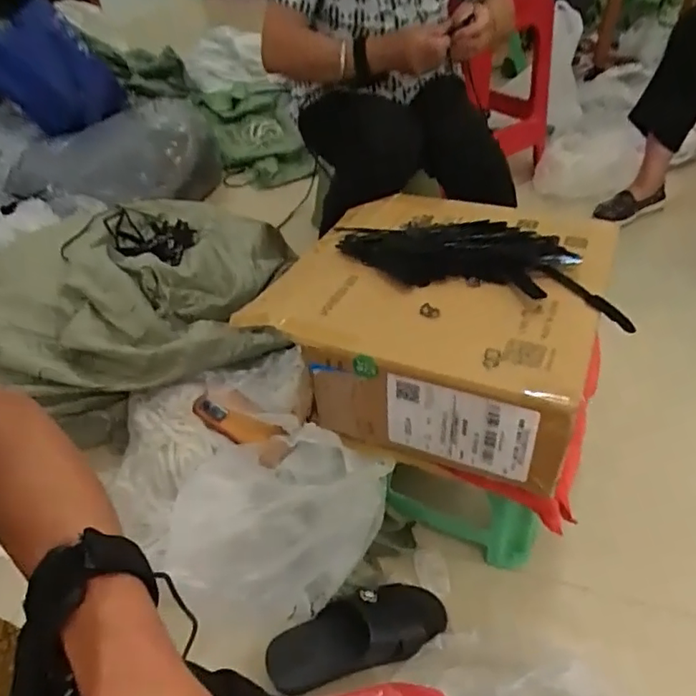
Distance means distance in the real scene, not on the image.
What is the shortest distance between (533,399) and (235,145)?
61.38 inches

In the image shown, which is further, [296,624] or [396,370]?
[296,624]

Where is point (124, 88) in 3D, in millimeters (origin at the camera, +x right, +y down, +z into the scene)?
(-750, -873, 1883)

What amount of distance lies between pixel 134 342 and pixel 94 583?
702 mm

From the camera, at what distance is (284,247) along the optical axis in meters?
1.193

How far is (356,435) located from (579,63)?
218.7 centimetres

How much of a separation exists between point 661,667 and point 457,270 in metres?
0.543

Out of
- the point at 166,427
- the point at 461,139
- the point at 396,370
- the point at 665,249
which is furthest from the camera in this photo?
the point at 665,249

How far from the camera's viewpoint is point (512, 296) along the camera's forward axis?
61.9 cm

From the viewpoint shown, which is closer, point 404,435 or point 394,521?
point 404,435

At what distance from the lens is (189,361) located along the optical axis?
0.887 metres

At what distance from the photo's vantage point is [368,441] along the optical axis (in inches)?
25.90

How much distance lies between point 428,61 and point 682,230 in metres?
0.793

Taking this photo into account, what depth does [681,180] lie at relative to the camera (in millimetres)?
1536

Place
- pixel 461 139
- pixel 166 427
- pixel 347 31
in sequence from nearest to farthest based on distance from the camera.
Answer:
pixel 166 427 → pixel 347 31 → pixel 461 139

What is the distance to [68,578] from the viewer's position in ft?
0.767

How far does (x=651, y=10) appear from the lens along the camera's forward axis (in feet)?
6.778

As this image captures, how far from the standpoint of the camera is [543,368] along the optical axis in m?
0.538

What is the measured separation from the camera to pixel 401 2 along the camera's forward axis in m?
0.895

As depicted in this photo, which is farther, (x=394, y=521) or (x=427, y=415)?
(x=394, y=521)

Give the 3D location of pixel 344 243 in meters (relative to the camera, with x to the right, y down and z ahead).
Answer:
(-0.004, -0.138, 0.737)

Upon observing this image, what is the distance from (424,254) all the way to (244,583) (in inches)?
17.15

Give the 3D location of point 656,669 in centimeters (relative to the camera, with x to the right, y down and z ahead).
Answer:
(37.6, 39.0, 68.1)
